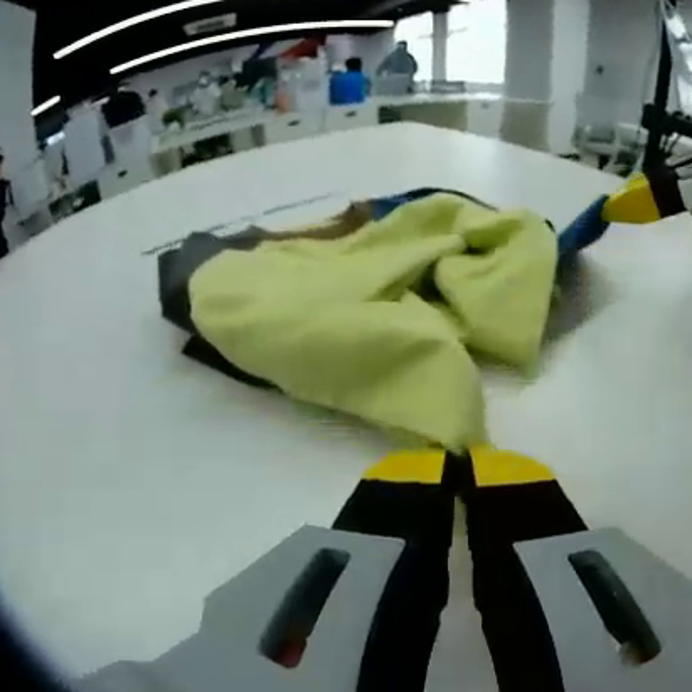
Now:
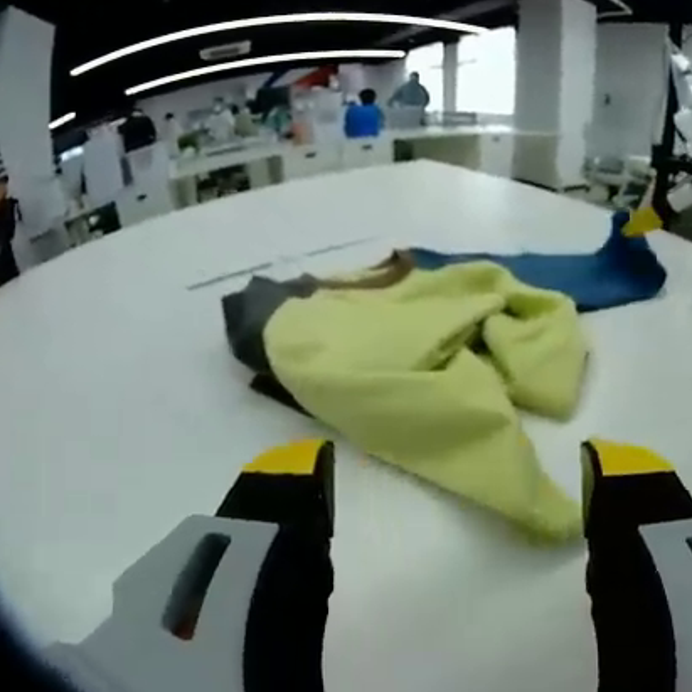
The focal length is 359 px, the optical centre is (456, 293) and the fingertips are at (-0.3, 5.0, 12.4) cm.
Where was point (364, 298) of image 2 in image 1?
[311, 249]
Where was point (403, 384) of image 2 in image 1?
[336, 333]
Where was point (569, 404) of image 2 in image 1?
[532, 355]
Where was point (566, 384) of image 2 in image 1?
[526, 328]
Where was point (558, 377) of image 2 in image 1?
[515, 318]
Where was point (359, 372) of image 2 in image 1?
[290, 324]
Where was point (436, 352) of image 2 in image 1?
[378, 297]
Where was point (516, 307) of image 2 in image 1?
[475, 244]
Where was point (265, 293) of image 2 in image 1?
[201, 247]
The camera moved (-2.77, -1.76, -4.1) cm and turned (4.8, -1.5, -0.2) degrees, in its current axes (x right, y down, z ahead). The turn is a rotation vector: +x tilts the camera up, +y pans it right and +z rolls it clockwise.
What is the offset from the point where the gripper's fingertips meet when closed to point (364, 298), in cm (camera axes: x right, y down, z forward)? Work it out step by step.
Same point in image 1: (311, 249)
Lens distortion: too large to triangulate
Estimated depth ≈ 34.4 cm
Right of the camera ≈ -9.0 cm
Down from the camera ≈ 0.5 cm
Offset = (right, down, depth) − fingertips = (-9.0, 0.5, 34.4) − (-0.3, 5.0, 12.4) = (-8.7, -4.5, 22.0) cm
Between the fingers? no
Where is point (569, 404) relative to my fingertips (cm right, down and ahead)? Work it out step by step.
Same point in image 1: (532, 355)
Lens distortion: too large to triangulate
Estimated depth ≈ 22.4 cm
Right of the camera ≈ 7.6 cm
Down from the camera ≈ 7.5 cm
Offset = (right, down, depth) − fingertips = (7.6, 7.5, 22.4) − (-0.3, 5.0, 12.4) = (7.9, 2.5, 10.0) cm
Between the fingers? no
